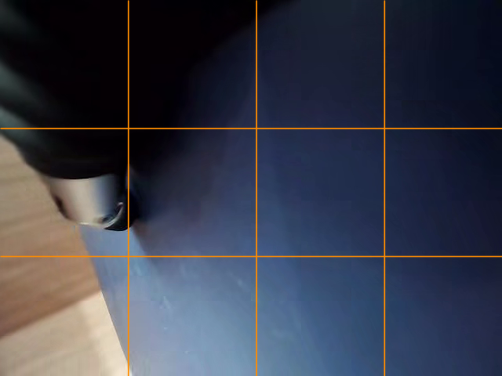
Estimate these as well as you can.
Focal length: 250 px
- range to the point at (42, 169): 66 millimeters
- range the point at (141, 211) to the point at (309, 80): 78 millimeters
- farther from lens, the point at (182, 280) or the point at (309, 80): The point at (182, 280)
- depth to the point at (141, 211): 97 millimeters
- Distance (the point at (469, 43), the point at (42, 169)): 89 millimeters
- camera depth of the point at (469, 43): 28 millimeters
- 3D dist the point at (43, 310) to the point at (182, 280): 283 millimeters
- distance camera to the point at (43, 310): 271 millimeters
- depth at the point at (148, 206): 92 millimeters
